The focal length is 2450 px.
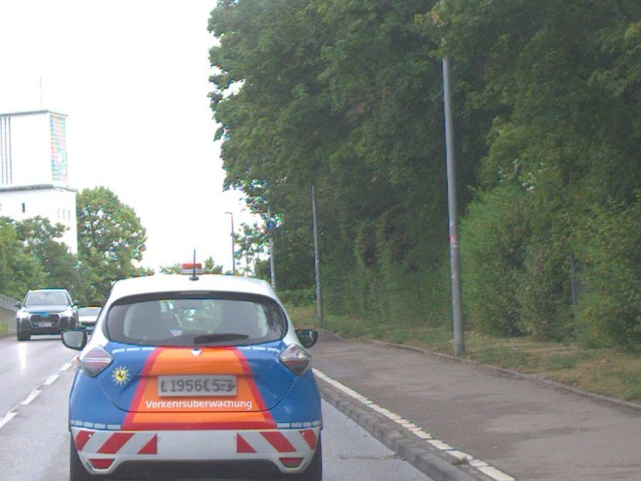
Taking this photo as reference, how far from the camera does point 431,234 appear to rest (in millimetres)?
64953

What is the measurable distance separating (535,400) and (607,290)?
6804mm

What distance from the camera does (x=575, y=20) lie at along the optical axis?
33868 millimetres

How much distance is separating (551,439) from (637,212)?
1515 centimetres

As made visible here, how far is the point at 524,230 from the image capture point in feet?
141

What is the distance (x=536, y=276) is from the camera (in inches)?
1605

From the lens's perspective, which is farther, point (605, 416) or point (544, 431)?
point (605, 416)

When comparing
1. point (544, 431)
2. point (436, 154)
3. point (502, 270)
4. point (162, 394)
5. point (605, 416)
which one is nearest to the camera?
point (162, 394)

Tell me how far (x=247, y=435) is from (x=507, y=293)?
2851 centimetres

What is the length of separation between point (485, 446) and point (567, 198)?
2164 centimetres

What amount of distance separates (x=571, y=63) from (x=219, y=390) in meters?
24.2

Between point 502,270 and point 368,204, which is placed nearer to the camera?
point 502,270

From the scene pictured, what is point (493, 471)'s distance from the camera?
17.8 meters

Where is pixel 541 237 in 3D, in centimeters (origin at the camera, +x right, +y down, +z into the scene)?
(380, -4, 4257)

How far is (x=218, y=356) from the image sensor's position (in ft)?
50.7

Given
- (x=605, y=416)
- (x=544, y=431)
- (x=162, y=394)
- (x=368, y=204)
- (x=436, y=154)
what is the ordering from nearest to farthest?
(x=162, y=394), (x=544, y=431), (x=605, y=416), (x=436, y=154), (x=368, y=204)

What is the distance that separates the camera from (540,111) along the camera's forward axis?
134 ft

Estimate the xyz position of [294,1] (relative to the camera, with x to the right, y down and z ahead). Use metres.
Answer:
(-0.64, -5.87, 60.71)

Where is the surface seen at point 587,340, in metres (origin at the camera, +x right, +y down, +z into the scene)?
(3.99, 1.48, 36.80)

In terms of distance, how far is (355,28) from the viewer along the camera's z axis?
55294mm

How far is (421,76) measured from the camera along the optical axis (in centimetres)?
5001

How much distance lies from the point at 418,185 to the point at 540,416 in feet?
130
